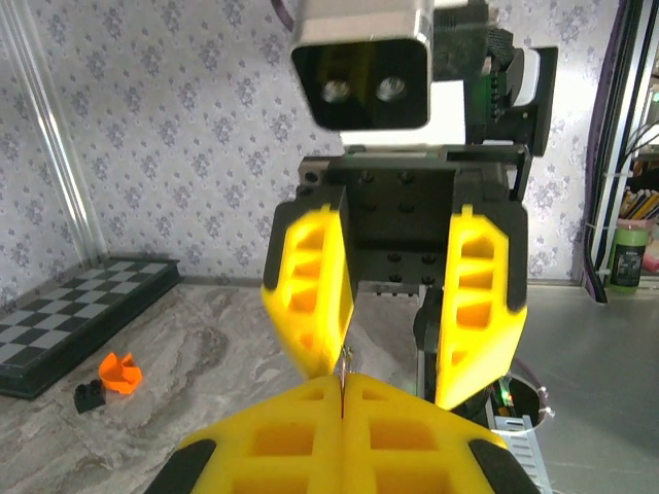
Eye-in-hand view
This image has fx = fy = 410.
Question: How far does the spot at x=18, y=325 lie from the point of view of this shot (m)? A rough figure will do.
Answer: 0.64 m

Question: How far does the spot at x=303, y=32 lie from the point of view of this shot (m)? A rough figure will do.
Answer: 0.11 m

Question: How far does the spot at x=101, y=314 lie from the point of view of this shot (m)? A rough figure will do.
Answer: 0.66 m

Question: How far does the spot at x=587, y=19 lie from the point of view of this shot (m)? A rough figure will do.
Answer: 0.58 m

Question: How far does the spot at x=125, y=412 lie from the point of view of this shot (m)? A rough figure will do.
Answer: 0.51 m

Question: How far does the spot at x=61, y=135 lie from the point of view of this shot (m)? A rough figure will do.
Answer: 0.81 m

